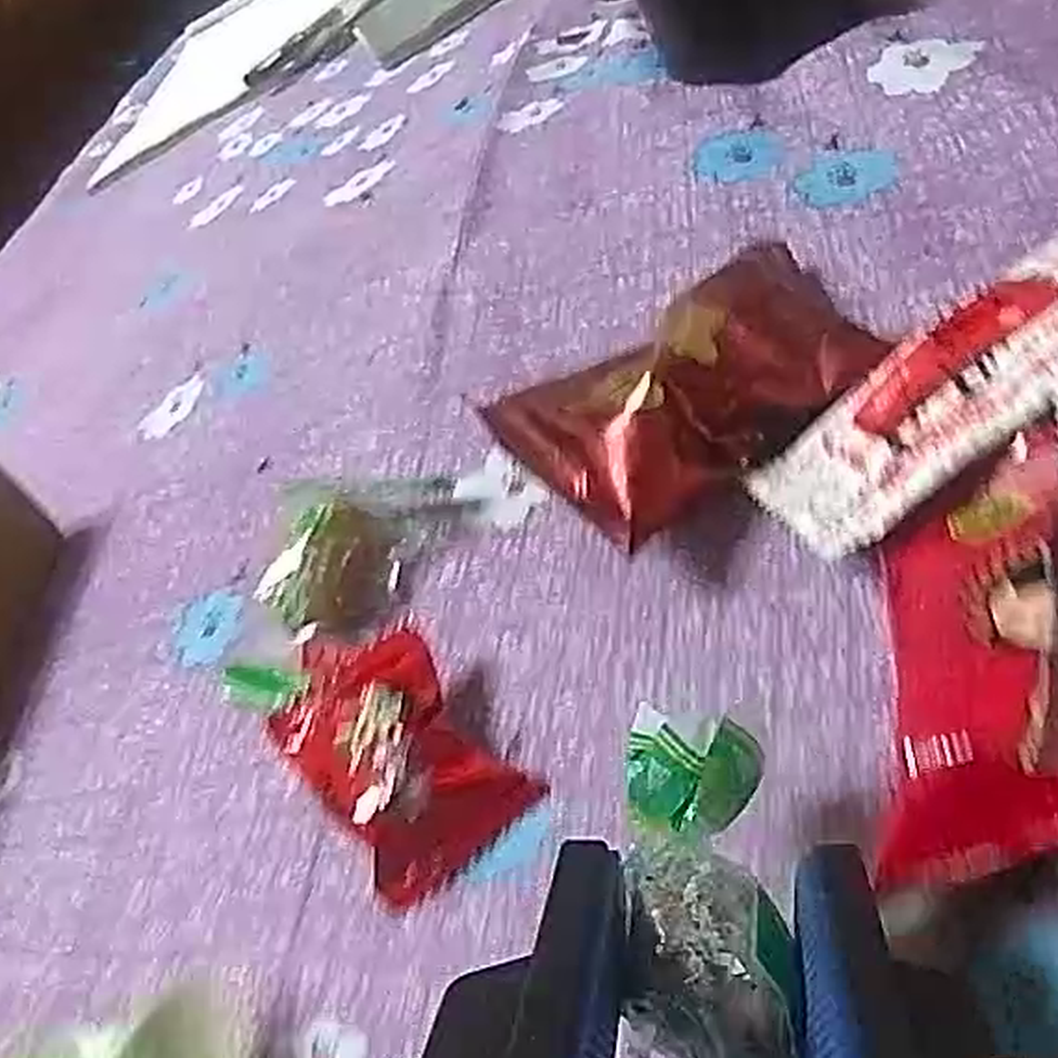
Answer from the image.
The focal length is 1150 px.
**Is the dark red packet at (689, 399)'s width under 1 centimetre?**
Nope

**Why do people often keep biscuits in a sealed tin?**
To keep them crisp

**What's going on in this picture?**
A gripper is reaching around a wrapped sweet on a cloth scattered with other colourful packets.

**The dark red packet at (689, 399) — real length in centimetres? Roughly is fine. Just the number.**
5

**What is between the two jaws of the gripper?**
A clear and green wrapped sweet

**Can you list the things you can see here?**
There are several shiny red packets, a white and red packet, green and clear wrapped sweets, a flowery cloth and a pair of gripper jaws.

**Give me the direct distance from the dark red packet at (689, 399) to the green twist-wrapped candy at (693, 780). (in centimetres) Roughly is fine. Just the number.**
7

